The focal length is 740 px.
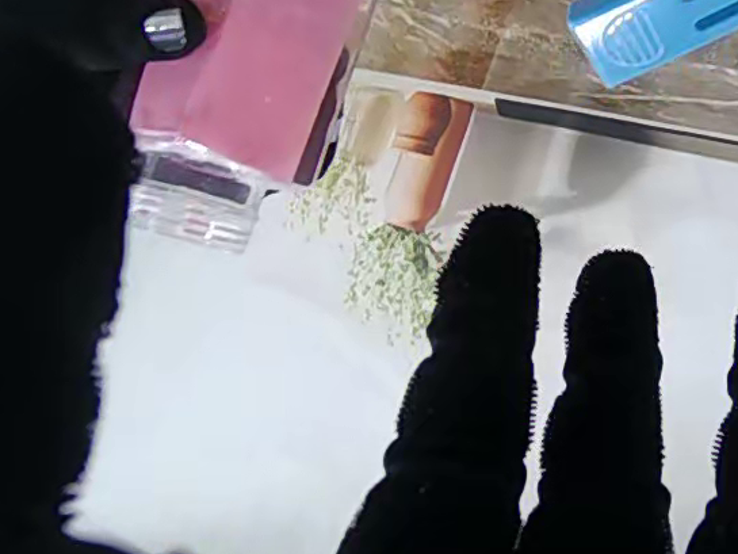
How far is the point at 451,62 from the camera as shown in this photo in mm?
640

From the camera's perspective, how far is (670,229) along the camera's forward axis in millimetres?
646

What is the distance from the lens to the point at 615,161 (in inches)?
27.33

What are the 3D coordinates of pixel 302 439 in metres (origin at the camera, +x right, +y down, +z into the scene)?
(-0.066, 0.180, 0.885)

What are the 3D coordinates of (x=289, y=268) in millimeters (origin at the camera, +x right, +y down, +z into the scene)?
(-89, -12, 952)

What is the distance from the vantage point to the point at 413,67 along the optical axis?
27.64 inches

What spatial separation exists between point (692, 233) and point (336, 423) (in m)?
0.441

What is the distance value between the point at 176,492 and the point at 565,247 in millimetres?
571

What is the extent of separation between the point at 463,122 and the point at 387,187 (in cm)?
11.9

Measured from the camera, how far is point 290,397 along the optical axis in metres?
0.907

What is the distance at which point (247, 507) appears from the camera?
0.913 meters

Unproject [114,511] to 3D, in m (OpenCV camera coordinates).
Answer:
(-0.303, 0.289, 1.050)

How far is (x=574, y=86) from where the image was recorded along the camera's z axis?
569mm

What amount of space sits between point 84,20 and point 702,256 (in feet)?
1.720

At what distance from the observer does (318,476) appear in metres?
0.857

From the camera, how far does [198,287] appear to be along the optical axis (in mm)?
1050
